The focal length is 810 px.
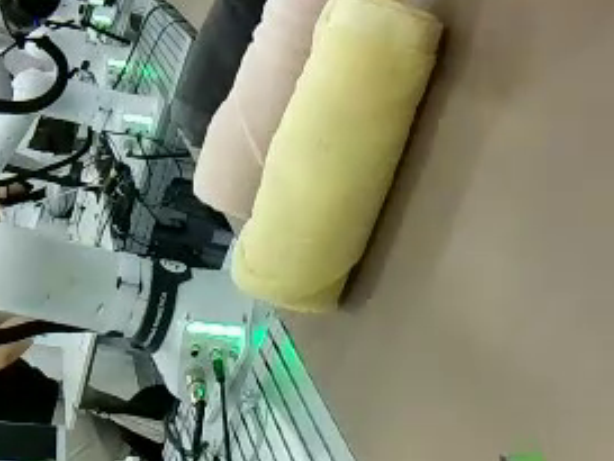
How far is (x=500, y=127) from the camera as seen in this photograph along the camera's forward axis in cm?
44.0

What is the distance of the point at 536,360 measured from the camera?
0.37 metres

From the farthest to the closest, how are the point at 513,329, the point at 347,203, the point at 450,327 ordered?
the point at 347,203, the point at 450,327, the point at 513,329

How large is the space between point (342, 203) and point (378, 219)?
0.135 feet

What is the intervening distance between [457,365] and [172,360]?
2.403ft

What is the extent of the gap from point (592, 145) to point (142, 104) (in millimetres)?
2089

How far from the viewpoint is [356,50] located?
19.32 inches

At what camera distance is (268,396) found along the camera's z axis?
1.00 meters

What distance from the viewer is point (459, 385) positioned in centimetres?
41.4

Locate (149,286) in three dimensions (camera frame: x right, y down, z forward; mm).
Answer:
(-207, 73, 1053)

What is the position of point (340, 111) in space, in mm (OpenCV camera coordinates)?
(21, -74, 498)

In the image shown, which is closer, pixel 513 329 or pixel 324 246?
pixel 513 329

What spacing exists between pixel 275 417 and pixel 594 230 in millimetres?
677

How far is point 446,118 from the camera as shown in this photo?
49.3cm

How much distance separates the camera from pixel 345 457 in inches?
31.34

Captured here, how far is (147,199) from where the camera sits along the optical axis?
2215mm

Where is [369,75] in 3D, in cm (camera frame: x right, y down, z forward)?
(3.9, -9.5, 49.1)

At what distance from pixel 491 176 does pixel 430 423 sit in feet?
0.46

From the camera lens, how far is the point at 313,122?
509mm

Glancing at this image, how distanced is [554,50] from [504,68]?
44 mm

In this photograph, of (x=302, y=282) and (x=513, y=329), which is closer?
(x=513, y=329)

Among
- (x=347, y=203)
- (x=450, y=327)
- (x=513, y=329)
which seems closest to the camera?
(x=513, y=329)
